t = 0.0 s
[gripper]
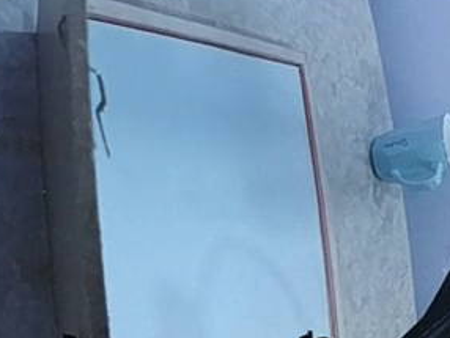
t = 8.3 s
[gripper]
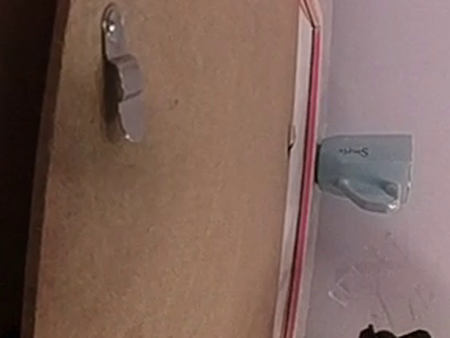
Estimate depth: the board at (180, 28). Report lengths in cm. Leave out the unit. 14.0
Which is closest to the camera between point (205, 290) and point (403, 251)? point (205, 290)
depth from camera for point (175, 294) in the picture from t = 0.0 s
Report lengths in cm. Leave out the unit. 42.9
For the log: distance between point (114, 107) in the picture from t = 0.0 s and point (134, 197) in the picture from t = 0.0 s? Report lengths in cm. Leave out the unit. 6.9
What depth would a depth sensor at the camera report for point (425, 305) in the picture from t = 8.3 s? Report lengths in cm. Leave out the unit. 78.4
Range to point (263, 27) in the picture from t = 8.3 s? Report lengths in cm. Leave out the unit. 25.3
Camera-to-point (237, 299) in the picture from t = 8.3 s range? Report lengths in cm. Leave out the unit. 23.8
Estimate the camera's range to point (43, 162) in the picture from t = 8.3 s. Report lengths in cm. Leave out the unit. 8.4
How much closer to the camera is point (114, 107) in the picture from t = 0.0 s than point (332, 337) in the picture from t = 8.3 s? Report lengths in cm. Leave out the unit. 40.6
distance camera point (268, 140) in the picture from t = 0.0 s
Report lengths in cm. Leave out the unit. 55.9
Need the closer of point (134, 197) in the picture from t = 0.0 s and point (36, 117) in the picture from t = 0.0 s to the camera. point (36, 117) in the picture from t = 0.0 s
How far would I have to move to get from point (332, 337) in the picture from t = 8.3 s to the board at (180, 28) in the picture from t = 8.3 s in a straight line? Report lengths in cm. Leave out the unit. 75.5
